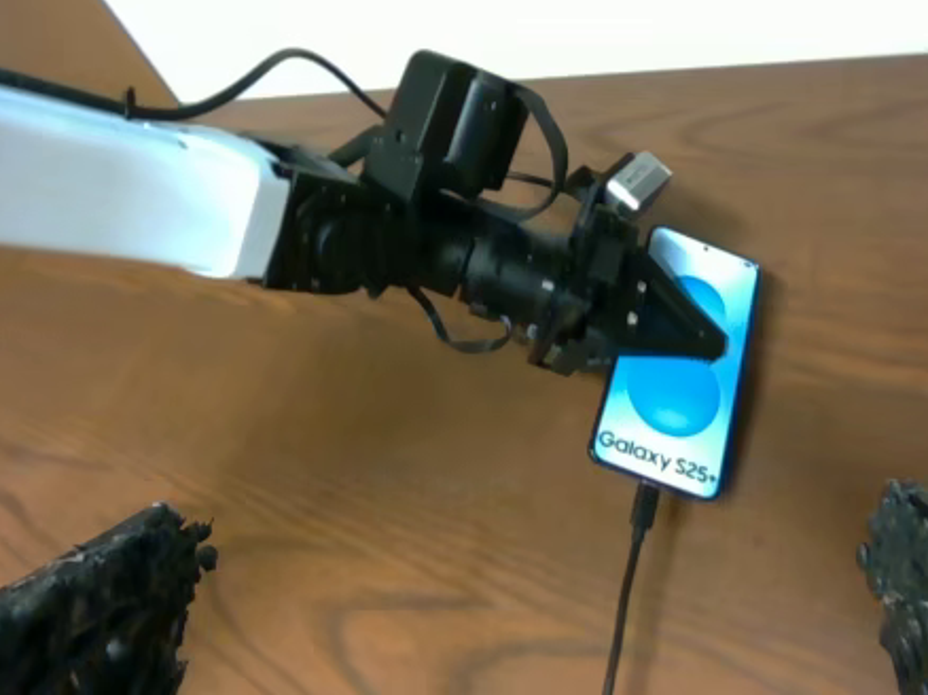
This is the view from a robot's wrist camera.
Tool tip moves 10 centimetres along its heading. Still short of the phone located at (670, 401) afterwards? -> yes
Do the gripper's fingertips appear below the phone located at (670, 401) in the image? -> Yes.
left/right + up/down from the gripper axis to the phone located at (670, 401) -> Aligning the claw with the phone located at (670, 401) in the gripper frame takes 8.6 centimetres to the right and 13.0 centimetres down.
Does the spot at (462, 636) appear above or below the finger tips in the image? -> The spot at (462, 636) appears below the finger tips in the image.
